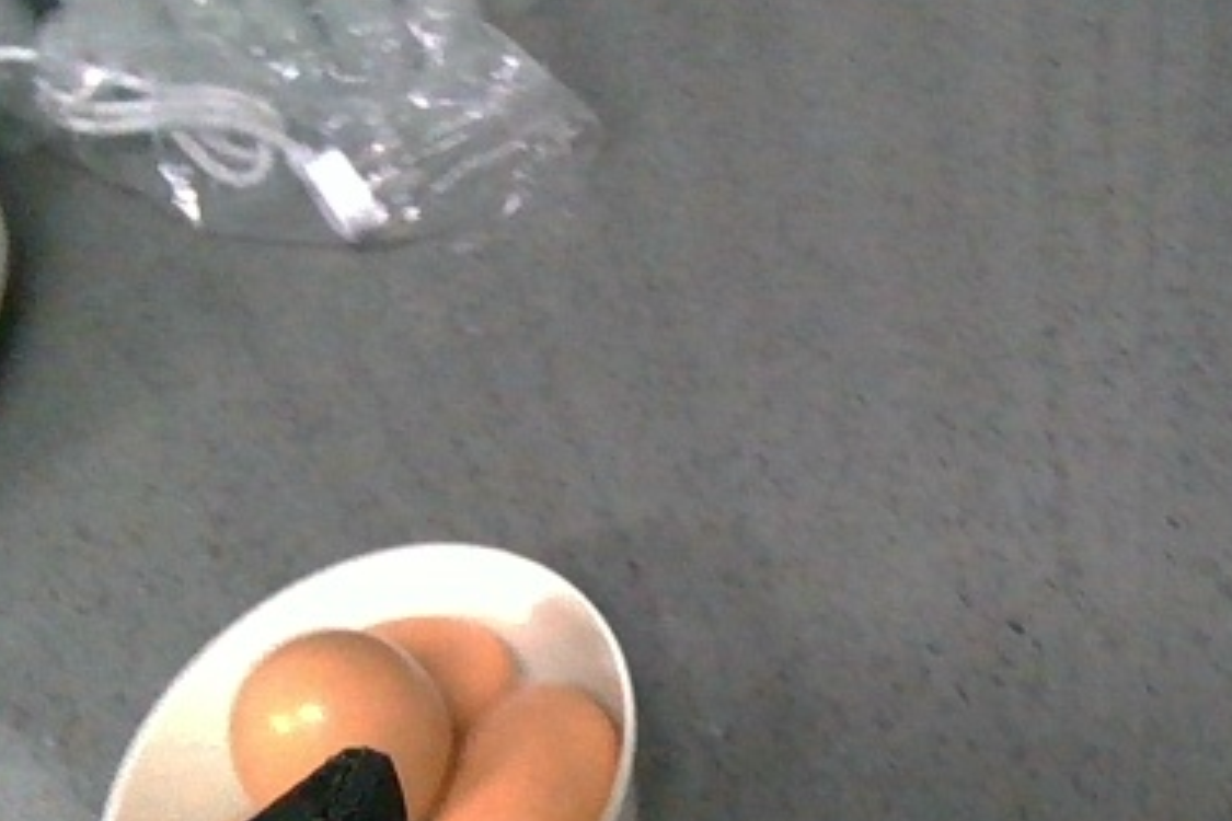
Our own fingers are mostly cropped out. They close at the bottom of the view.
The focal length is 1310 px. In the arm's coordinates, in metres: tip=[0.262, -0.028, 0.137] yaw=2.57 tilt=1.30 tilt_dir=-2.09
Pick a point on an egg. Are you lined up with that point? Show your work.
Egg: at (537, 776)
Where the gripper would land if it went straight down: below the image
Error right in the image ≈ -0.091 m
Error up in the image ≈ 0.095 m
Image right, in the arm's axes = (cos(yaw), sin(yaw)) = (cos(2.57), sin(2.57)) = (-0.841, 0.541)
Image up, in the arm's axes = (-sin(yaw), cos(yaw)) = (-0.541, -0.841)
Move = error right · image right + error up · image up = -0.091 · (-0.841, 0.541) + 0.095 · (-0.541, -0.841) = (0.025, -0.129) m
Goal = tip + move = (0.262, -0.028) + (0.025, -0.129) = (0.287, -0.157) m
Distance to move = √(0.025² + (-0.129)²) = 0.131 m
Lined up (within 0.02 m)? 0.131 ≥ 0.02, so no
